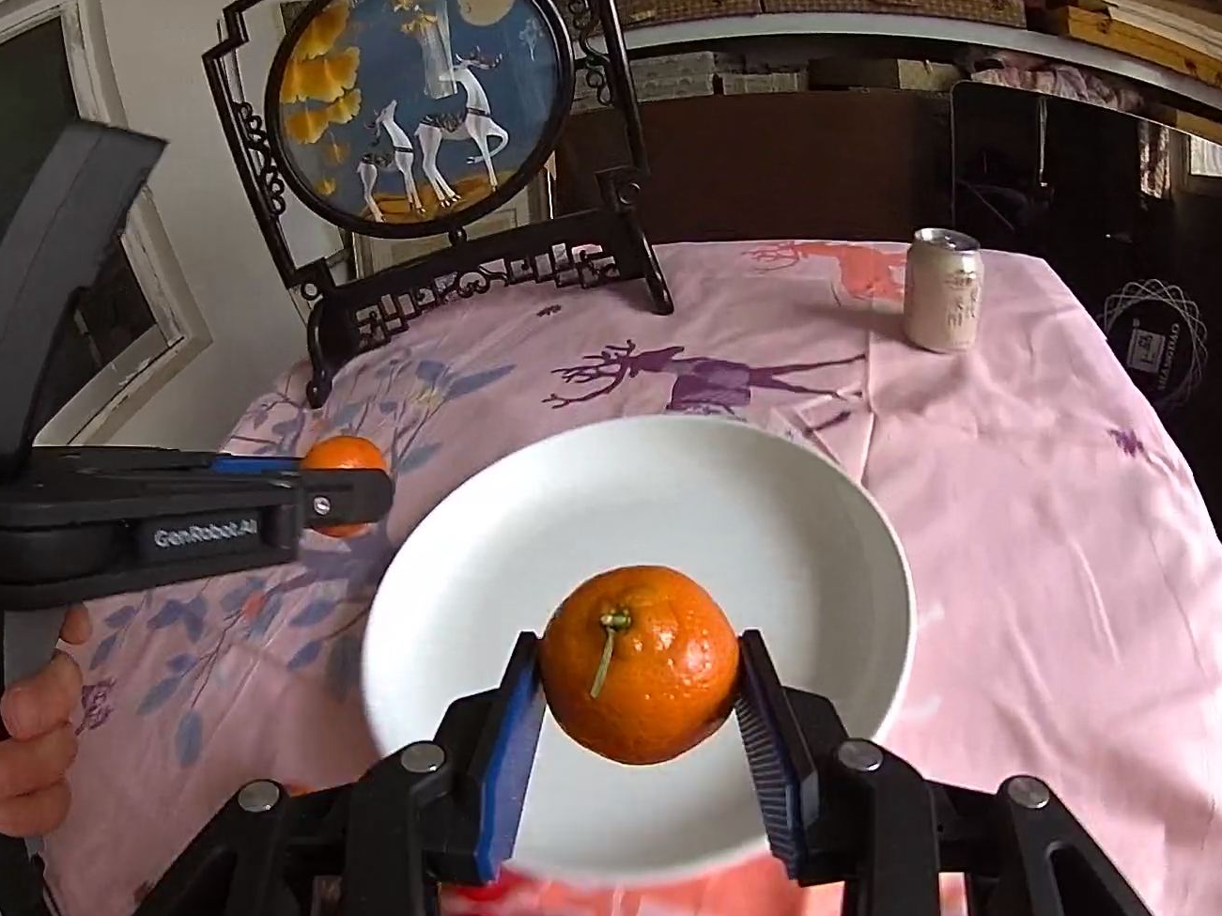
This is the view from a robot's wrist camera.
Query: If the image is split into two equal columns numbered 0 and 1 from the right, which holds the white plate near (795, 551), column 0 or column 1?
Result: column 0
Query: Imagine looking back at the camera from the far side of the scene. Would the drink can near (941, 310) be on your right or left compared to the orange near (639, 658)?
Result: left
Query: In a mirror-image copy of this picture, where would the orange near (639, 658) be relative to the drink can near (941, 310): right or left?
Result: right
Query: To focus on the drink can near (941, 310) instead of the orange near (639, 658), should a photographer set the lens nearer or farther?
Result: farther
